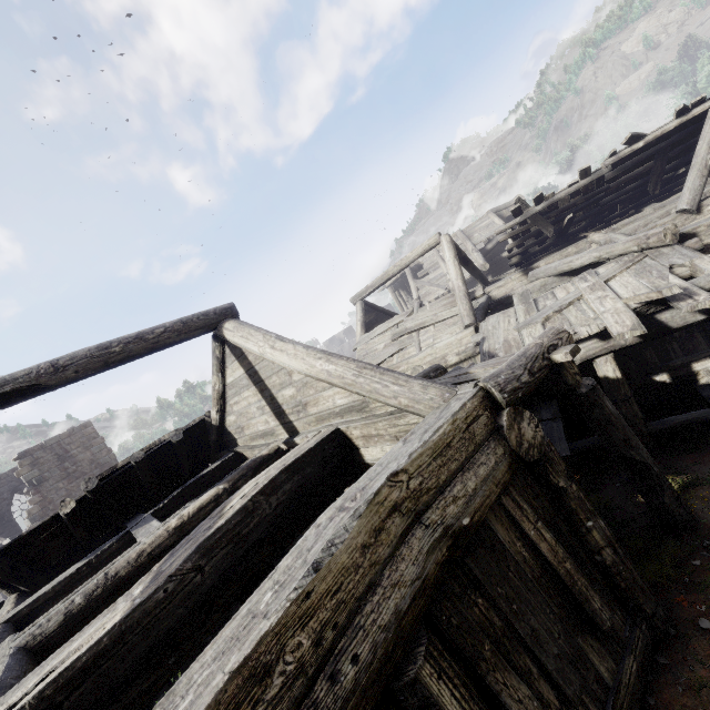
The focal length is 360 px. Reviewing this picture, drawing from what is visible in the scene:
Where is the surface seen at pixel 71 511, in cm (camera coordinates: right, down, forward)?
(-533, 295, 668)

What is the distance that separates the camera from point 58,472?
20.5 m

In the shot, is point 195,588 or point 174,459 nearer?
point 195,588

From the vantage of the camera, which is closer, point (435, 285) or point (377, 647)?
point (377, 647)

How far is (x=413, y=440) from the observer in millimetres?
3084

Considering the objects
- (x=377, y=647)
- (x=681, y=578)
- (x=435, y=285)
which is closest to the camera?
(x=377, y=647)

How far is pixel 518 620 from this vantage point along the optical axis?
2850 millimetres

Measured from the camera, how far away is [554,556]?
3.27 metres

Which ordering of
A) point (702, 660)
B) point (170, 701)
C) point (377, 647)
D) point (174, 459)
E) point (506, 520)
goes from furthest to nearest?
point (174, 459), point (702, 660), point (506, 520), point (377, 647), point (170, 701)

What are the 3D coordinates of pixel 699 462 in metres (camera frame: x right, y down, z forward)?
(6.31, 1.96, 6.50)

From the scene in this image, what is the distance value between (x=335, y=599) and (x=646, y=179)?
17.7 metres

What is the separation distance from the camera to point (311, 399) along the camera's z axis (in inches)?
222

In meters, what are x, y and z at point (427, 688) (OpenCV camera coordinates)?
(0.44, 2.02, 2.15)

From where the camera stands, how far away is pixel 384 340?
1348 centimetres

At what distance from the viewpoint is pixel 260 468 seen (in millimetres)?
6371

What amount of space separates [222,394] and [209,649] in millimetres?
6435

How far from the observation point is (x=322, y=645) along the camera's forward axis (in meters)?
2.00

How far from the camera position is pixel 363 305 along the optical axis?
16406mm

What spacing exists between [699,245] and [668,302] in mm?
2555

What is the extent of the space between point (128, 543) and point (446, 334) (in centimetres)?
958

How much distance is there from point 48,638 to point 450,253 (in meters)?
13.6

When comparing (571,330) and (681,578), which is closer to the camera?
(681,578)

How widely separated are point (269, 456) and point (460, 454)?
437 centimetres
